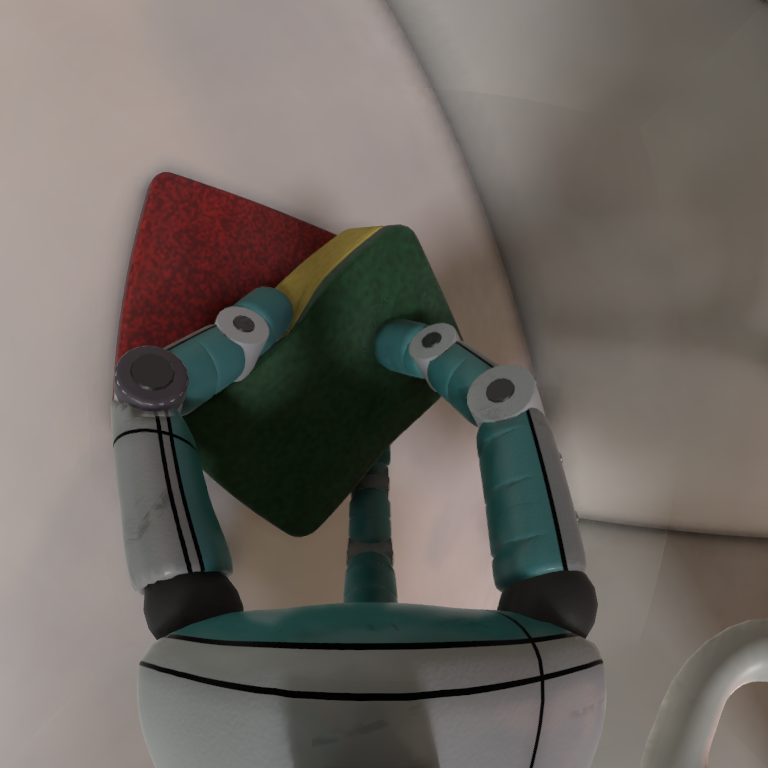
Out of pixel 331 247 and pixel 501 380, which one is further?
pixel 331 247

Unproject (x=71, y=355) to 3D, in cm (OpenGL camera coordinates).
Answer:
(-10.6, 1.0, -9.7)

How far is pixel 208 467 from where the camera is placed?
93 millimetres

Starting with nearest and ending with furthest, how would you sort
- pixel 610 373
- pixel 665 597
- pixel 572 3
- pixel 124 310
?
pixel 124 310 → pixel 572 3 → pixel 610 373 → pixel 665 597

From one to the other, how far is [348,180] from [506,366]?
0.166 metres

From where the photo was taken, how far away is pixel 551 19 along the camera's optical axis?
0.166 meters

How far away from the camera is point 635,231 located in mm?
253

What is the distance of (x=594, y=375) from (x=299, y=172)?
0.360 meters

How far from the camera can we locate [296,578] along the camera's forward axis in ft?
0.565

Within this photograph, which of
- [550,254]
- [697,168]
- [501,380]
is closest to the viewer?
[501,380]

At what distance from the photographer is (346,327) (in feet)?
0.352

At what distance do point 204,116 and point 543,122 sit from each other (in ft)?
0.826

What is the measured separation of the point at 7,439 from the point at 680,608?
69.0 cm

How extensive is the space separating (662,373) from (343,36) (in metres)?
0.415

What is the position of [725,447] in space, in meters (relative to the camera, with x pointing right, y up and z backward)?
(0.409, -0.076, -0.318)

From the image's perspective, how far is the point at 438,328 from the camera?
0.099 metres

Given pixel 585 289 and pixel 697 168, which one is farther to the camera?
pixel 585 289

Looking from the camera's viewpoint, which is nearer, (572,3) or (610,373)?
(572,3)

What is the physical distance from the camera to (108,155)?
97 mm

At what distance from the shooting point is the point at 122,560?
10.8 cm

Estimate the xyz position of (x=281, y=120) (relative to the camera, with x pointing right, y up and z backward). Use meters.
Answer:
(-0.052, 0.133, -0.154)

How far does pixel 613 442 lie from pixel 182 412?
1.609ft

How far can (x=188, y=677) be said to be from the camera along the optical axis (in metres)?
0.029
